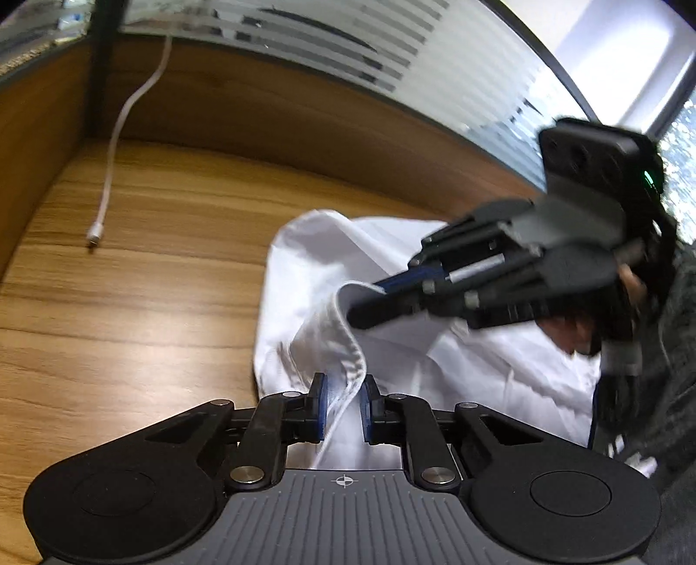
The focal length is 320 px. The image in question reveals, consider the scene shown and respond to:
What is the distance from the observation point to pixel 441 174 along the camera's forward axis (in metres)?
0.463

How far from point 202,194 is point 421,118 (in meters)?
0.298

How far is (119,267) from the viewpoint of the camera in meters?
0.198

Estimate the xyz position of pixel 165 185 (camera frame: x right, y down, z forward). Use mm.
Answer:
(-184, -110, 271)

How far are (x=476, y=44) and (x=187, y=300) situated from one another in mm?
456

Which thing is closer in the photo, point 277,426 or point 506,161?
point 277,426

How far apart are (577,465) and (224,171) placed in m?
0.383

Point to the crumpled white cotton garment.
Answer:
(456, 347)

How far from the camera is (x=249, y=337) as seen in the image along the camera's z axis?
0.730 ft

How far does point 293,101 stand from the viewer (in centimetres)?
32.9

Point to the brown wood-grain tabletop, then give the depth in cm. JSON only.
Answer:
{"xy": [152, 282], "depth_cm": 20.7}

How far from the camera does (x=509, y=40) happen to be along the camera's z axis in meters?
0.305

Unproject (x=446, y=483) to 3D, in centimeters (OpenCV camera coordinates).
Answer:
(2.0, 3.8, 5.6)

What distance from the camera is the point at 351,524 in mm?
46

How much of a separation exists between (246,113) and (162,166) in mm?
116

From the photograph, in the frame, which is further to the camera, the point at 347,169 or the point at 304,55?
the point at 347,169

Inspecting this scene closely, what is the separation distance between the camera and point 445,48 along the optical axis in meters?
0.316

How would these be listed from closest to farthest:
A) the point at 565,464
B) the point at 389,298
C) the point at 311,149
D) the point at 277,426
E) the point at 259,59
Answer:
the point at 565,464 → the point at 277,426 → the point at 389,298 → the point at 259,59 → the point at 311,149

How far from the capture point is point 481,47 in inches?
12.45
